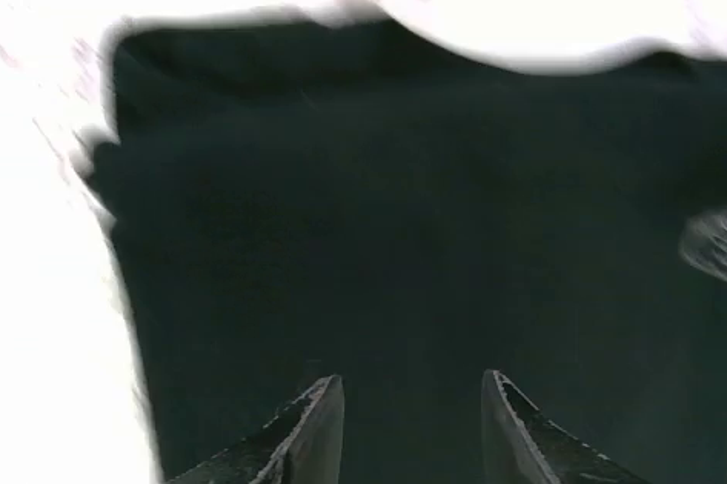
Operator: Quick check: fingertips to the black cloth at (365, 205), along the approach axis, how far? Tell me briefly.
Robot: Looks like 3.3 inches.
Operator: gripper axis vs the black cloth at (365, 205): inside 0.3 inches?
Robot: Nope
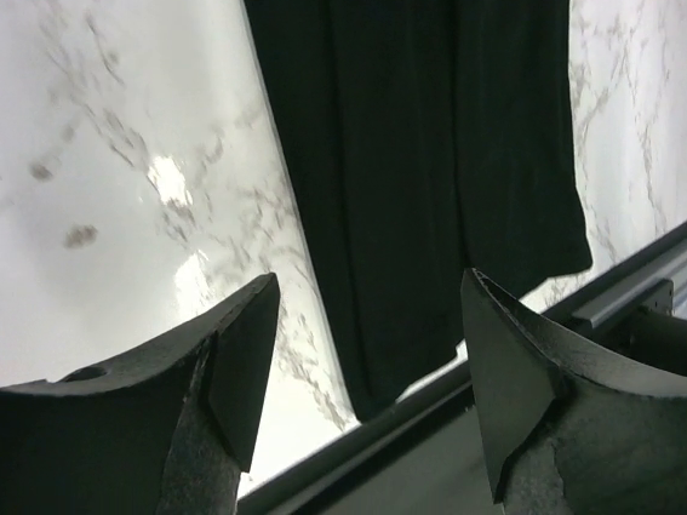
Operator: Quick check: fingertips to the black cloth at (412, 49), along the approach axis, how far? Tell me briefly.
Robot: Looks like 6.1 inches.
